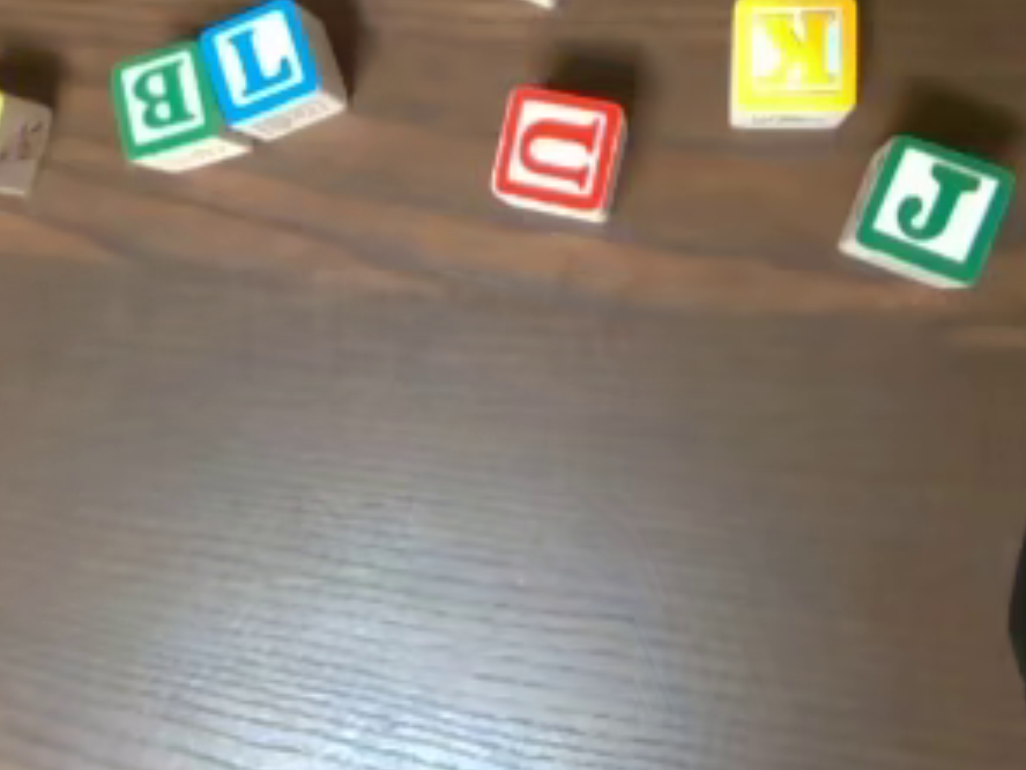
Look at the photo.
- How wide do my fingers need to spread to hold the red-faced block at [563, 140], in inches?
- Approximately 1.3in
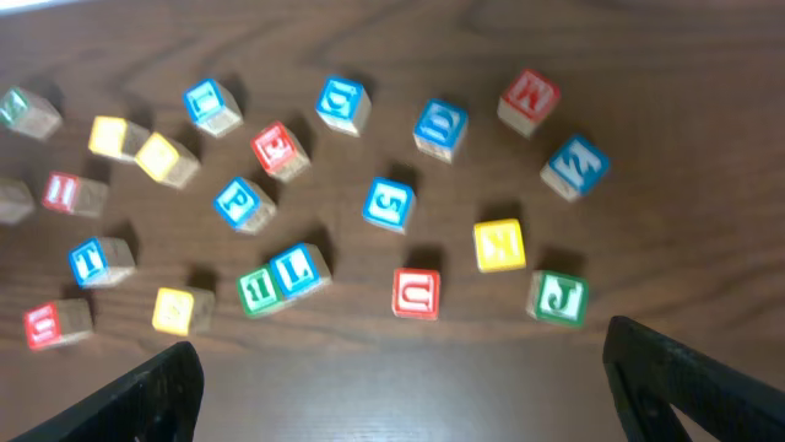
- How wide do my fingers need to spread to hold the yellow cube at [497, 233], in inches?
- Approximately 1.2in
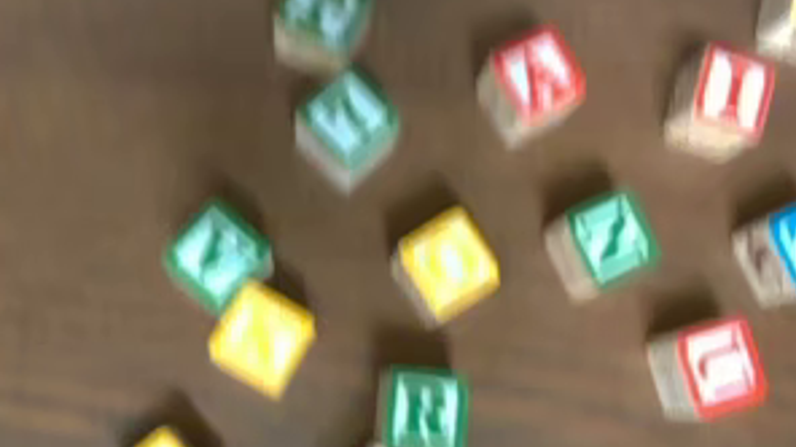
- How wide do my fingers need to spread to hold the yellow-edged block at [262, 337], in inches?
- Approximately 1.3in
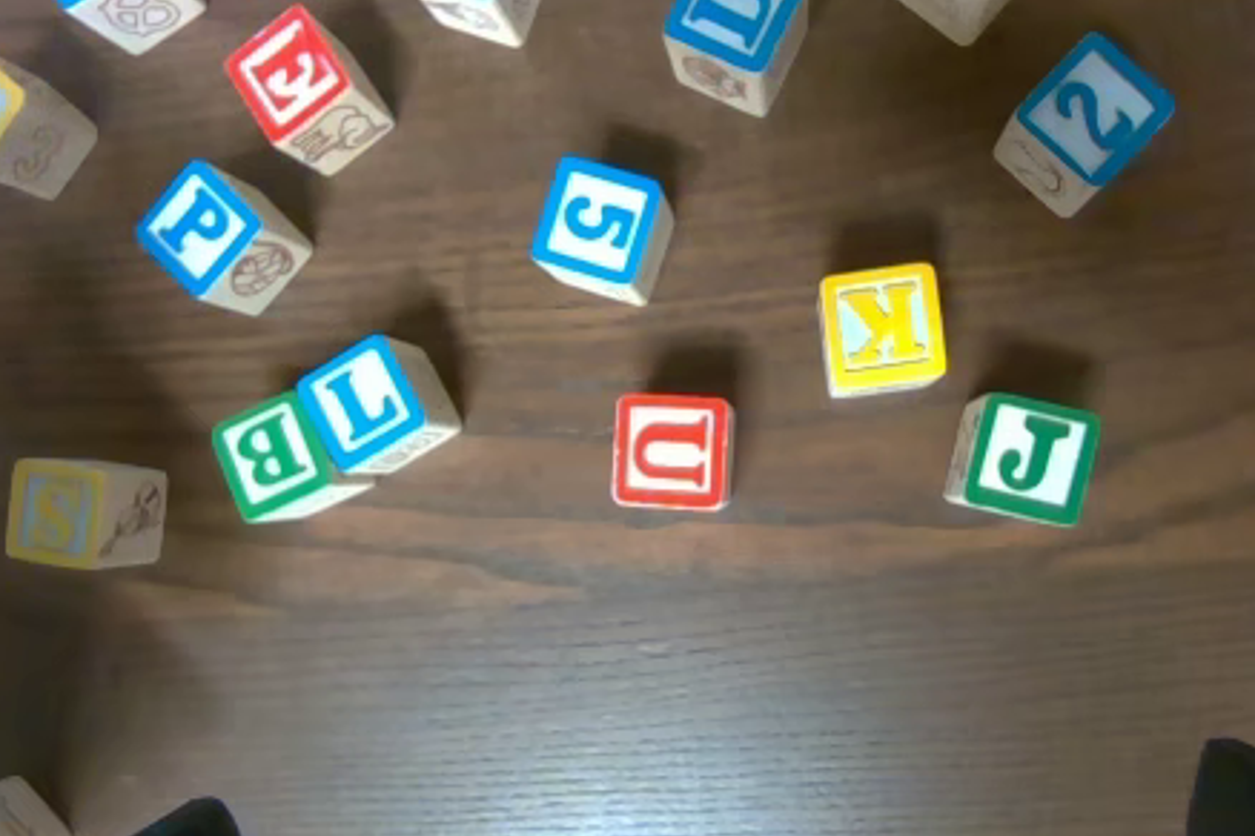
- How wide do my fingers need to spread to hold the red-framed cube at [671, 468], in inches?
- Approximately 1.3in
